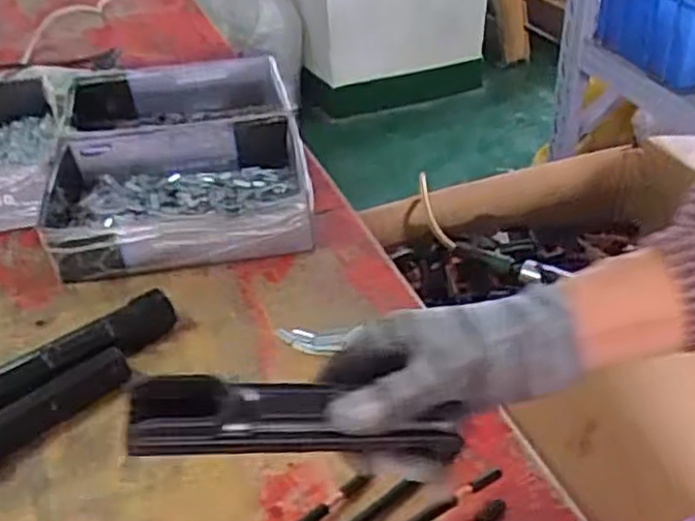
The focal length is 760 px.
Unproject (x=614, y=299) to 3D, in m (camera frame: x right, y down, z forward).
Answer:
(0.129, 0.019, 0.356)

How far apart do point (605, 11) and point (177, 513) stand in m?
1.53

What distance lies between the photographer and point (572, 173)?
106.1 cm

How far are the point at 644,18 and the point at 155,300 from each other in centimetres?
130.9

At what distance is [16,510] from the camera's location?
0.53 metres

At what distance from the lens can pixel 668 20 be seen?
1493 mm

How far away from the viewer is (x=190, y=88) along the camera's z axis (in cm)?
103.2

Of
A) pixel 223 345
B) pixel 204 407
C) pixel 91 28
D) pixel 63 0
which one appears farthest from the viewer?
pixel 63 0

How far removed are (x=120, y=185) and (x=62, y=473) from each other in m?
0.40

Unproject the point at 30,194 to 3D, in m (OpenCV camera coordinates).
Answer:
(-0.327, -0.067, 0.820)

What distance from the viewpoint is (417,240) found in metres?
1.00

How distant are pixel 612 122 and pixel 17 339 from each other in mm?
1672

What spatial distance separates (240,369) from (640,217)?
72.9 centimetres

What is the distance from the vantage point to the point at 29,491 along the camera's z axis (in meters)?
0.54

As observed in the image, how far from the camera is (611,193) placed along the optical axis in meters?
1.09

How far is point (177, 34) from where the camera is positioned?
1440mm

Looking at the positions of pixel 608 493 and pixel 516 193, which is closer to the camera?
pixel 608 493

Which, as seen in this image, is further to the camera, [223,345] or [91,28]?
[91,28]

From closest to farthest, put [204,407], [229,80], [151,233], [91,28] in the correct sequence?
[204,407] → [151,233] → [229,80] → [91,28]

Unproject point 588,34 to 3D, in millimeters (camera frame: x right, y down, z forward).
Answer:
(549, -512, 1706)

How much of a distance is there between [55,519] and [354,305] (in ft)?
0.97

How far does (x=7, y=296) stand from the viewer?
2.407 feet

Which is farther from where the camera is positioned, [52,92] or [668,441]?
[52,92]
